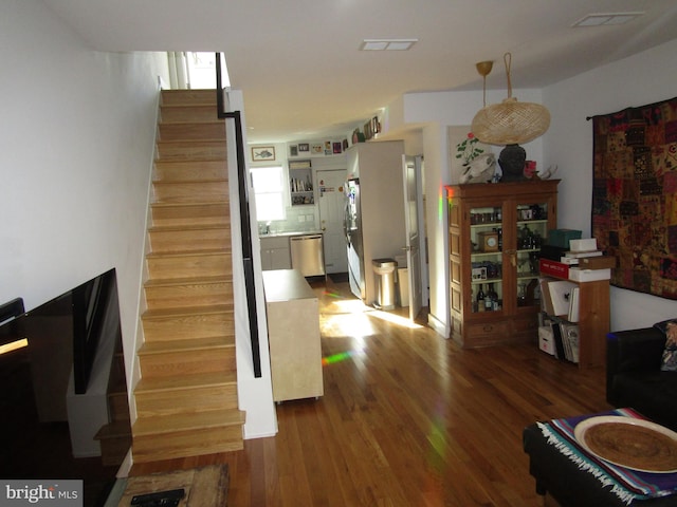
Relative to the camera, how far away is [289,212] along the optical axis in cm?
884

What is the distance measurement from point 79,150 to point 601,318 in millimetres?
4027

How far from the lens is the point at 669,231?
3377 mm

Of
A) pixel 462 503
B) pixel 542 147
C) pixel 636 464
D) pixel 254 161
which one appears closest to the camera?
pixel 636 464

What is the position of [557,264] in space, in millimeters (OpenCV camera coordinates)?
(1943, 98, 4125)

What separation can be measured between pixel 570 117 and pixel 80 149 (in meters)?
4.11

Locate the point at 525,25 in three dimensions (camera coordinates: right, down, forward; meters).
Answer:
(1.11, -1.35, 2.77)

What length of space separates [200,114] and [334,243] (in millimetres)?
4534

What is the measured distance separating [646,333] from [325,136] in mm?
6208

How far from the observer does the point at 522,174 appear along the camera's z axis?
4.48 metres

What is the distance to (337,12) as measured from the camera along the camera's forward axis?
2383mm

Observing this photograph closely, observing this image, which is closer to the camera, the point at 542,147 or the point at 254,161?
the point at 542,147

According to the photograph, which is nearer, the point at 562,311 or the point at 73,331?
the point at 73,331

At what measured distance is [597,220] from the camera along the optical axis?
4113 millimetres

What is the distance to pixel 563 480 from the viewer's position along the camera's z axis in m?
2.07

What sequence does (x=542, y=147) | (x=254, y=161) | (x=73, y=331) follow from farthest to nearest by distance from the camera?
(x=254, y=161) → (x=542, y=147) → (x=73, y=331)

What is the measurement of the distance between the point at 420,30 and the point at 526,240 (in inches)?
103

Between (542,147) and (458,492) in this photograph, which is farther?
(542,147)

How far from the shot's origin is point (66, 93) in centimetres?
235

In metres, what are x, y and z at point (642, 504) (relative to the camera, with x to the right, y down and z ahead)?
(1.17, 0.96, 1.79)

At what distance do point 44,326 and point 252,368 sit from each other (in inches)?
76.7

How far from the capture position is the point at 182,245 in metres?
3.81

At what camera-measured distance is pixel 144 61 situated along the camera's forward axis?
4.24 meters
